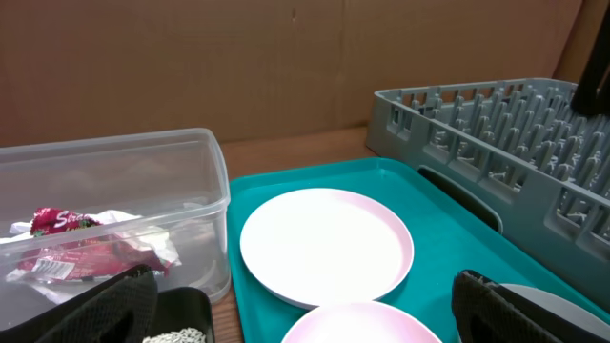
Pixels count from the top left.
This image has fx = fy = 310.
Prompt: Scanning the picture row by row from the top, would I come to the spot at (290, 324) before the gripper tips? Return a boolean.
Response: False.

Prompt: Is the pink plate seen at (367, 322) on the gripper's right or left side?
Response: It's right for the pink plate seen at (367, 322).

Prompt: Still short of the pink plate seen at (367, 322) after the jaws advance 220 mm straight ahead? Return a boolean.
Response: False

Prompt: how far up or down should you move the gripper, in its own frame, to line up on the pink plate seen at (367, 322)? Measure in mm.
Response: It's 132 mm down.

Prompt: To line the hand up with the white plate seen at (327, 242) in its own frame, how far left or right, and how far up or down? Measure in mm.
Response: Shift 25 mm right and 158 mm down.

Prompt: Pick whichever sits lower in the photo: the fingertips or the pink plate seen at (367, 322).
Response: In the photo, the pink plate seen at (367, 322) appears lower than the fingertips.

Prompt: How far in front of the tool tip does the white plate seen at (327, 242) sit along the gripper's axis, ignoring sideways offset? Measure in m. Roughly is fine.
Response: 0.21 m in the pointing direction.

